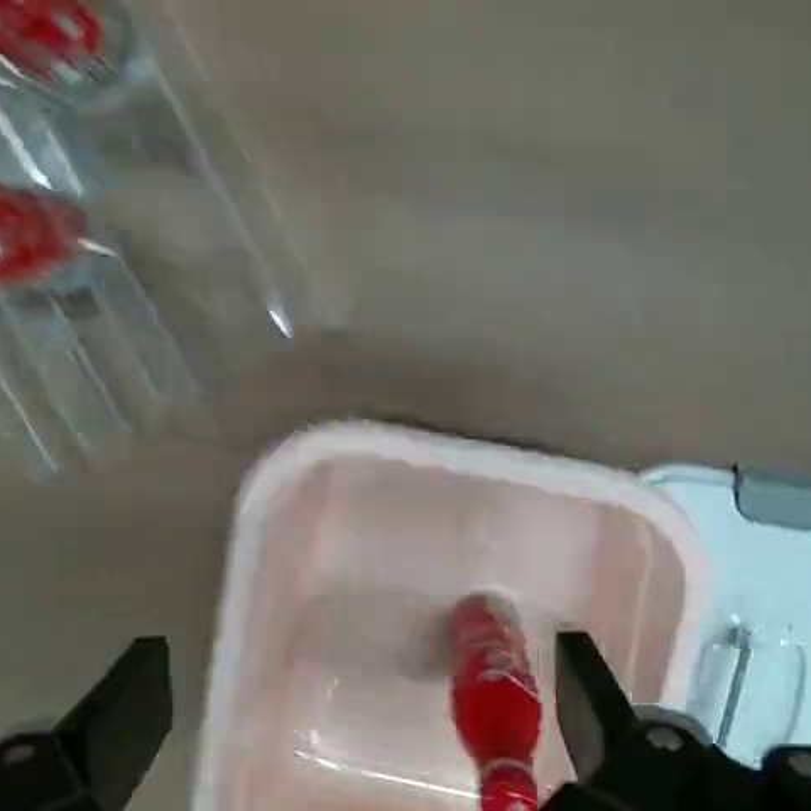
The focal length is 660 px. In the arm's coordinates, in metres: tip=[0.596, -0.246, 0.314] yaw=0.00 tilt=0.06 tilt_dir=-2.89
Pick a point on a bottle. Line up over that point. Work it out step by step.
Bottle: at (494, 688)
Where the gripper would land: (418, 430)
Offset right in the image ≈ 0.045 m
Offset up in the image ≈ -0.126 m
Image right, in the arm's axes = (cos(yaw), sin(yaw)) = (cos(0.00), sin(0.00)) = (1.000, 0.000)
Image up, in the arm's axes = (-sin(yaw), cos(yaw)) = (0.000, 1.000)
Move = offset right × image right + offset up × image up = 0.045 × (1.000, 0.000) + (-0.126) × (0.000, 1.000) = (0.045, -0.126) m
Target = tip + move = (0.596, -0.246) + (0.045, -0.126) = (0.641, -0.372) m
Length of the move = √(0.045² + (-0.126)²) = 0.134 m
Lined up before moving (within 0.02 m)? 0.134 ≥ 0.02, so no
